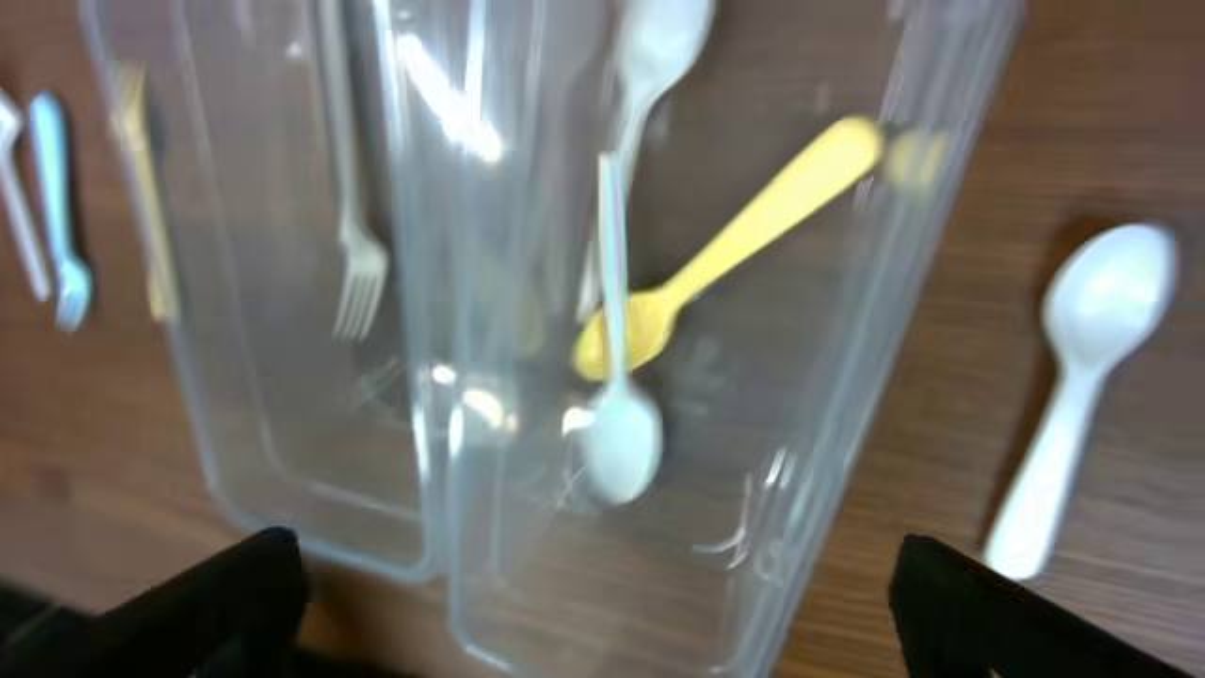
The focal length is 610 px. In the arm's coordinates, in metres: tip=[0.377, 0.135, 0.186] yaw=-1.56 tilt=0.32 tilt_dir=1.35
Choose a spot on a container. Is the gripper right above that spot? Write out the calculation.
Container: pixel (646, 586)
Spot straight below the gripper: (737, 268)
Gap right in the picture ≈ -0.036 m
Gap up in the picture ≈ -0.192 m
Picture right, in the arm's axes = (cos(yaw), sin(yaw)) = (cos(-1.56), sin(-1.56)) = (0.011, -1.000)
Picture up, in the arm's axes = (-sin(yaw), cos(yaw)) = (1.000, 0.011)
Move = gap right × picture right + gap up × picture up = -0.036 × (0.011, -1.000) + (-0.192) × (1.000, 0.011) = (-0.192, 0.034) m
Goal = tip + move = (0.377, 0.135) + (-0.192, 0.034) = (0.185, 0.169) m
Length of the move = √((-0.192)² + 0.034²) = 0.195 m
Lined up (within 0.02 m)? 0.195 ≥ 0.02, so no
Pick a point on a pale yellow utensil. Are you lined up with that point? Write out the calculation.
Pale yellow utensil: pixel (838, 159)
Spot straight below the gripper: (737, 268)
Gap right in the picture ≈ 0.036 m
Gap up in the picture ≈ 0.049 m
Picture right, in the arm's axes = (cos(yaw), sin(yaw)) = (cos(-1.56), sin(-1.56)) = (0.011, -1.000)
Picture up, in the arm's axes = (-sin(yaw), cos(yaw)) = (1.000, 0.011)
Move = gap right × picture right + gap up × picture up = 0.036 × (0.011, -1.000) + 0.049 × (1.000, 0.011) = (0.049, -0.035) m
Goal = tip + move = (0.377, 0.135) + (0.049, -0.035) = (0.426, 0.100) m
Length of the move = √(0.049² + (-0.035)²) = 0.060 m
Lined up (within 0.02 m)? 0.060 ≥ 0.02, so no
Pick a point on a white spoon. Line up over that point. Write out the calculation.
White spoon: pixel (671, 29)
Spot straight below the gripper: (737, 268)
Gap right in the picture ≈ -0.032 m
Gap up in the picture ≈ 0.095 m
Picture right, in the arm's axes = (cos(yaw), sin(yaw)) = (cos(-1.56), sin(-1.56)) = (0.011, -1.000)
Picture up, in the arm's axes = (-sin(yaw), cos(yaw)) = (1.000, 0.011)
Move = gap right × picture right + gap up × picture up = -0.032 × (0.011, -1.000) + 0.095 × (1.000, 0.011) = (0.095, 0.033) m
Goal = tip + move = (0.377, 0.135) + (0.095, 0.033) = (0.472, 0.168) m
Length of the move = √(0.095² + 0.033²) = 0.101 m
Lined up already (within 0.02 m)? 0.101 ≥ 0.02, so no
